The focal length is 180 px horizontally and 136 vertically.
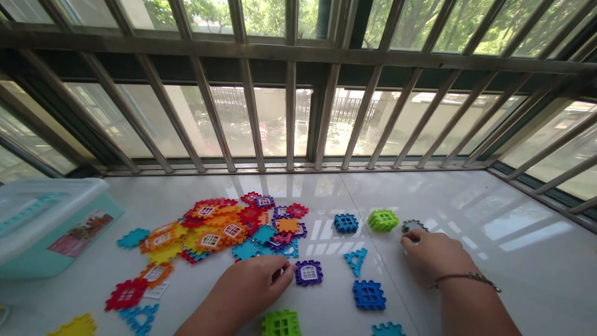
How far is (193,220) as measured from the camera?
0.431 metres

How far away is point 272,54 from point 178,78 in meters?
0.428

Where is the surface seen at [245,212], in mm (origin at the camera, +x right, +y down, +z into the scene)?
(-139, 155, 479)

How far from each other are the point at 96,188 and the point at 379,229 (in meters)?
0.639

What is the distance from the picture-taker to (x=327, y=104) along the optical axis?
0.495 meters

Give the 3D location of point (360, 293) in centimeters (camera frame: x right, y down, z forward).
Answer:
(11.1, 29.7, 30.4)

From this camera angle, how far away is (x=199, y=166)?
615 millimetres

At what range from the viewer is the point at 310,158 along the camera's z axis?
69.4 cm

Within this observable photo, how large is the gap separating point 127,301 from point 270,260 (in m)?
0.273

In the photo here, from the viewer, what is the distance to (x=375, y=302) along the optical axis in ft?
0.961

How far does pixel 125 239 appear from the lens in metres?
0.407

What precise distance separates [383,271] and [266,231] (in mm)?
271

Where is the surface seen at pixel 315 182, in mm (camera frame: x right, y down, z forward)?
(85, 93, 880)

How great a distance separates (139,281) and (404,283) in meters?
0.500

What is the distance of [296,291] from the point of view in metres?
0.317

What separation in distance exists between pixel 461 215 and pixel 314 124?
0.958 metres

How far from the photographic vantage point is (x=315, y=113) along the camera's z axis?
1.869 ft

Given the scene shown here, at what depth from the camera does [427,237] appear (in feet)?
1.120
